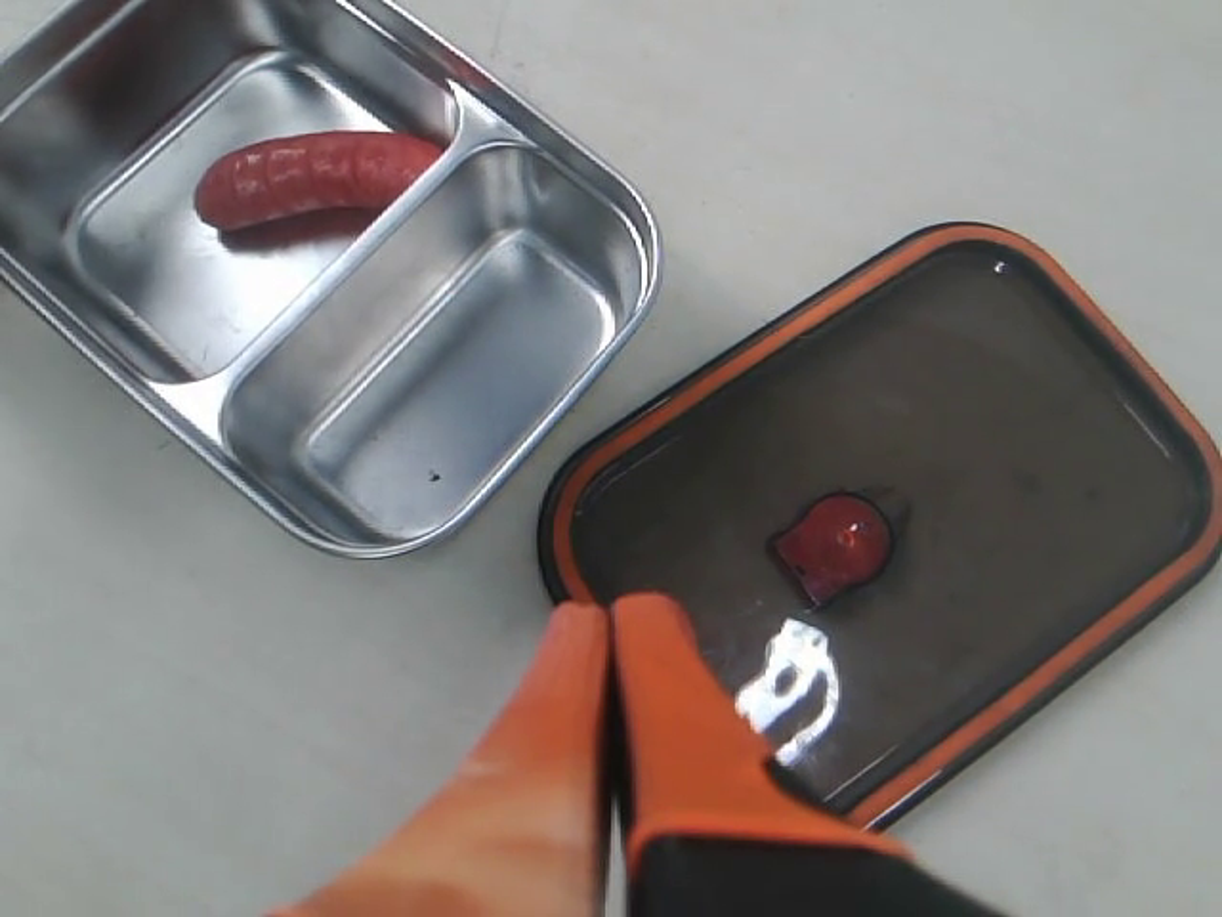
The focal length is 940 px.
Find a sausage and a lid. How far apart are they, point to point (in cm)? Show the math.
Sausage: at (333, 170), depth ~ 35.3 cm
Lid: at (919, 501), depth ~ 34.3 cm
Gap across the image ~ 24.8 cm
Depth gap = 35.3 - 34.3 = 1.0 cm
Distance = sqrt(gap across the image**2 + depth gap**2) = sqrt(24.8**2 + 1.0**2) = 24.8 cm
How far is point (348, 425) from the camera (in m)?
0.350
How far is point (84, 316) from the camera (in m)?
0.331
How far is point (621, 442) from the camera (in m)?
0.347
